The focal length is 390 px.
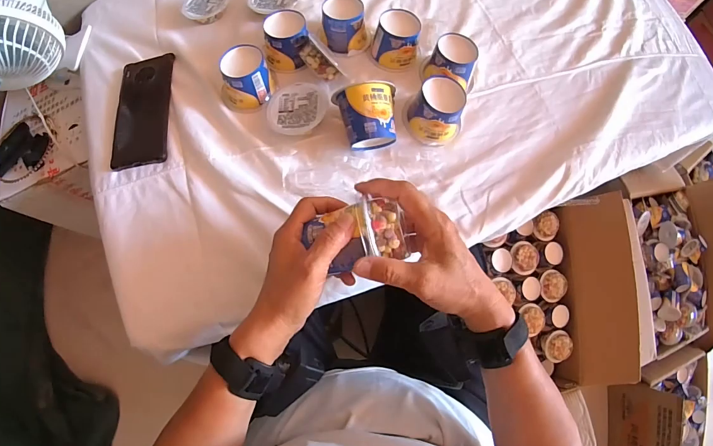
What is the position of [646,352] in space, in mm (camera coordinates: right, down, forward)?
(731, 289, 724)

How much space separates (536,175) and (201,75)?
1.391 ft

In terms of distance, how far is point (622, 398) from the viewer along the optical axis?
79.3 cm

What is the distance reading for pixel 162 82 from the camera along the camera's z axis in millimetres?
427

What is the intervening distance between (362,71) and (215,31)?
0.21 metres

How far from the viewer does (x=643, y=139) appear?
46.3 centimetres

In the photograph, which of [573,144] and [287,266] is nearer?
[287,266]

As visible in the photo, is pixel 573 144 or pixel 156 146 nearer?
pixel 156 146

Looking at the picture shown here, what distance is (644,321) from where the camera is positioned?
0.73 m

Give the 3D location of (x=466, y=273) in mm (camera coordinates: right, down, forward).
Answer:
(87, 38, 294)

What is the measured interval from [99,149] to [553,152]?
56.8 centimetres

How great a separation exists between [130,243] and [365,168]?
274mm

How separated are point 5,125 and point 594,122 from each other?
3.215ft

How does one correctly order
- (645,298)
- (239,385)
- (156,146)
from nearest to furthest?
1. (239,385)
2. (156,146)
3. (645,298)

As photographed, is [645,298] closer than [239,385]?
No

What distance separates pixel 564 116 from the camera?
1.506 ft

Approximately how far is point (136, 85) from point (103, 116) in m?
0.06

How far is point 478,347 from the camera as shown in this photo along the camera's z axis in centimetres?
31.0

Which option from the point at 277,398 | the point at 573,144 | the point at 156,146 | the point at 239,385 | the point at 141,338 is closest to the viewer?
the point at 239,385

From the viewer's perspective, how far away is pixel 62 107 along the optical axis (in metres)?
0.49

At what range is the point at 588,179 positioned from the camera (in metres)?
0.44

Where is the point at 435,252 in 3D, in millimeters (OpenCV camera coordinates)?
(62, 22, 297)

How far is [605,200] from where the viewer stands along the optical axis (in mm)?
702
